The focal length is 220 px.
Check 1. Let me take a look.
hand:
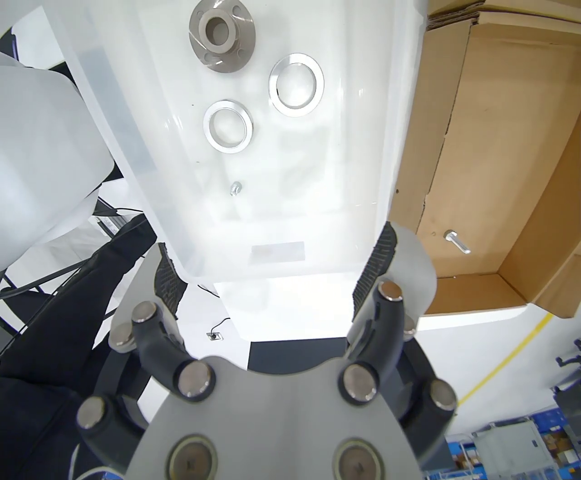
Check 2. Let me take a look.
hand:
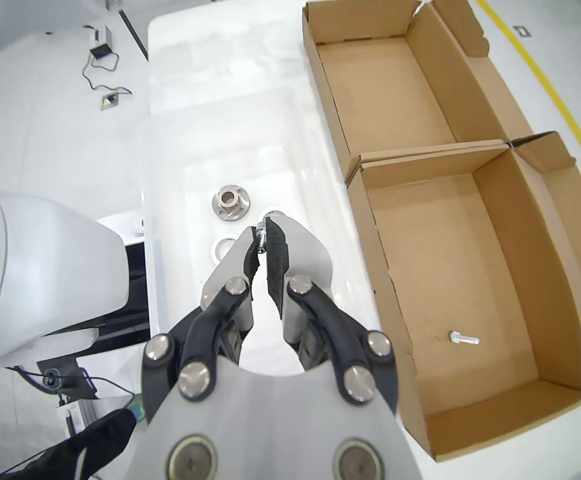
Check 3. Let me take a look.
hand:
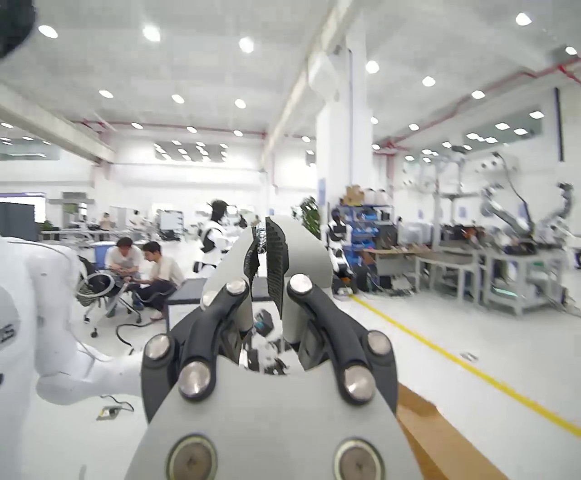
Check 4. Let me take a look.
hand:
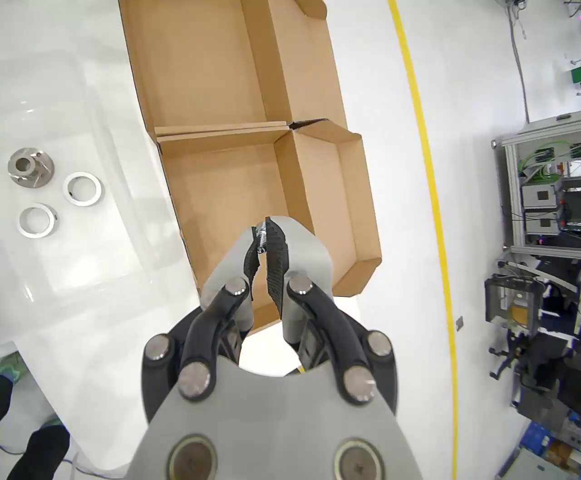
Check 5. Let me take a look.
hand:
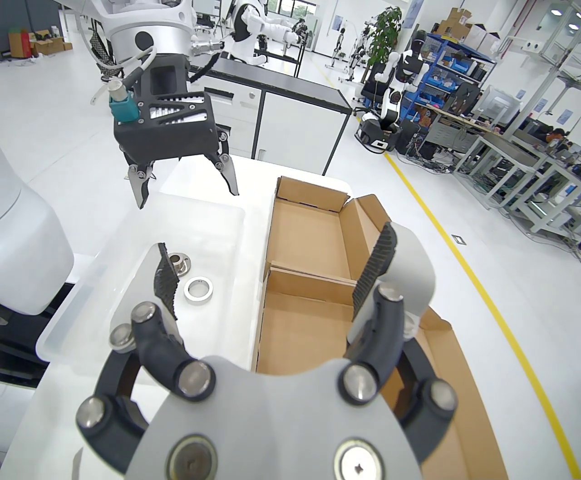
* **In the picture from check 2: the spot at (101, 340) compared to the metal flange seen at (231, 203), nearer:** metal flange seen at (231, 203)
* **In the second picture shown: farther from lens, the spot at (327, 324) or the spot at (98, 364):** spot at (98, 364)
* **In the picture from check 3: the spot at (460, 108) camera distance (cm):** 469.4
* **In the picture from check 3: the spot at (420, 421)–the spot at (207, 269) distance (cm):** 251.3
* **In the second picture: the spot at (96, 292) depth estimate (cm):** 30.6
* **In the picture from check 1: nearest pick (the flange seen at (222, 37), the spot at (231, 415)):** spot at (231, 415)
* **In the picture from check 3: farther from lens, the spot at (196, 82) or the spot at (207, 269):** spot at (196, 82)
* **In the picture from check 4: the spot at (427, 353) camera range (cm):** 186.4
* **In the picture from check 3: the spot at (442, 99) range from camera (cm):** 454.1
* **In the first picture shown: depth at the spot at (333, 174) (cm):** 25.3
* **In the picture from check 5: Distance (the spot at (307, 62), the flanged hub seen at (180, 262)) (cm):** 630.0
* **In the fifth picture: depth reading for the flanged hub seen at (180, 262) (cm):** 40.8
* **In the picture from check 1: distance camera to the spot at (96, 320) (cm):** 63.1
